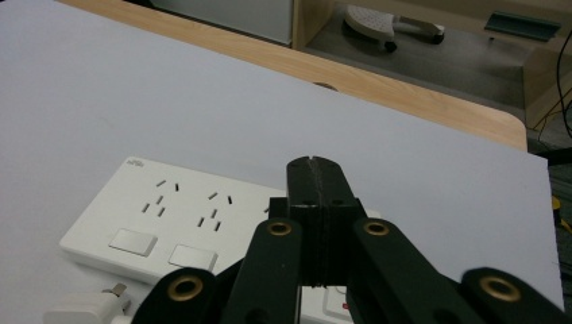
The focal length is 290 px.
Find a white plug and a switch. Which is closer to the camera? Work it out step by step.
White plug: pixel (88, 307), depth ≈ 15.8 cm
Switch: pixel (135, 242), depth ≈ 19.6 cm
Comparison: 15.8 < 19.6
Closer to the camera: white plug
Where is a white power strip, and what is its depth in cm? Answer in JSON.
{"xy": [172, 218], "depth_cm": 21.0}
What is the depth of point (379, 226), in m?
0.073
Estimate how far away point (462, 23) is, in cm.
115.9
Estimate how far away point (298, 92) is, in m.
0.354
